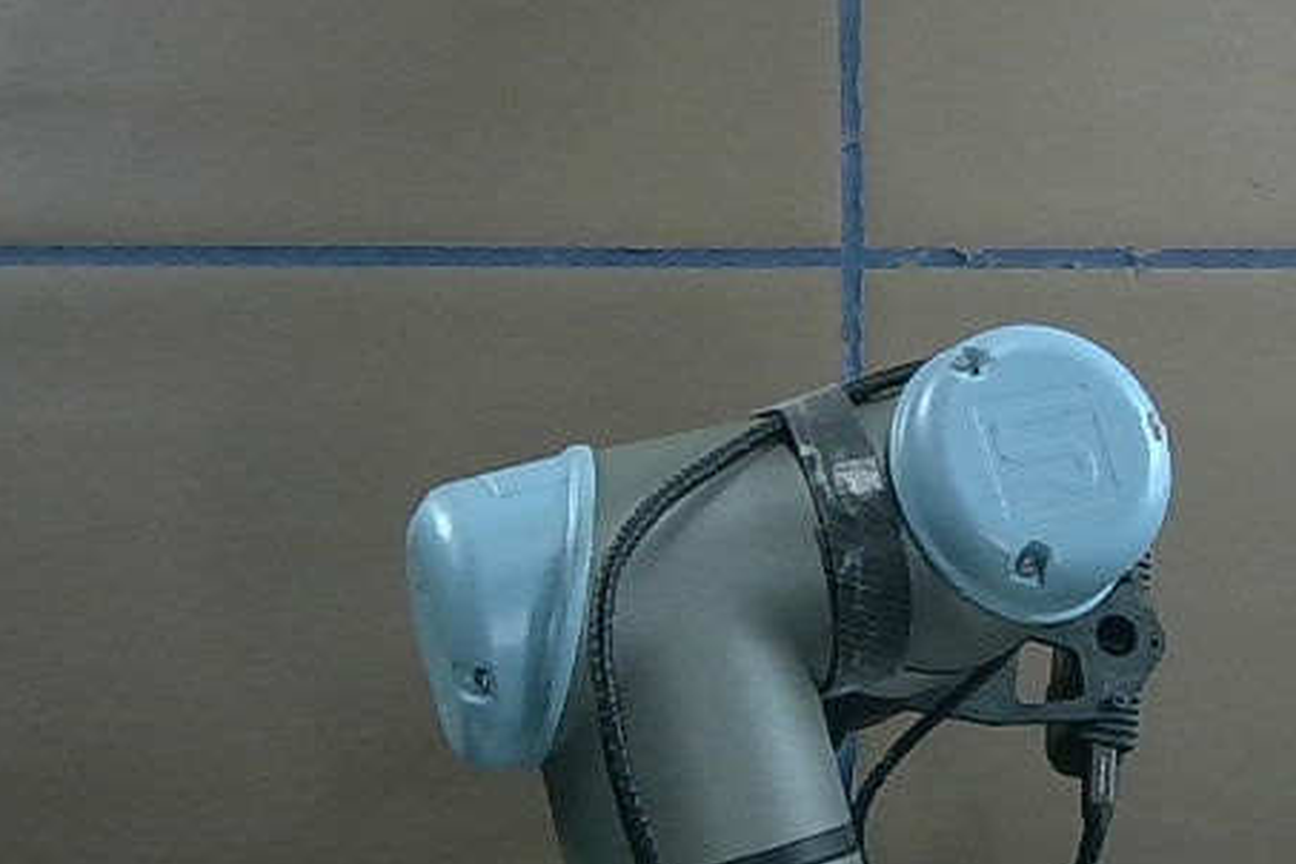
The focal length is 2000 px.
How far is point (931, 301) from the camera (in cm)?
89.2
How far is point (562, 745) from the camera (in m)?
0.500
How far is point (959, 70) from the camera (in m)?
0.936
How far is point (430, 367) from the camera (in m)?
0.882
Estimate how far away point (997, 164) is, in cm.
91.8
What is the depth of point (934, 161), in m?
0.917
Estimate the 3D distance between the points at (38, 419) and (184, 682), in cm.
14.0
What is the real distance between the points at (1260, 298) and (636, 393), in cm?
28.0
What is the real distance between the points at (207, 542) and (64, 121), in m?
0.226
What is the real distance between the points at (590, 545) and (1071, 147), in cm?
49.4
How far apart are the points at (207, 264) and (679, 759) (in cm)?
50.7
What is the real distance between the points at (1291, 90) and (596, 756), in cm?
56.8
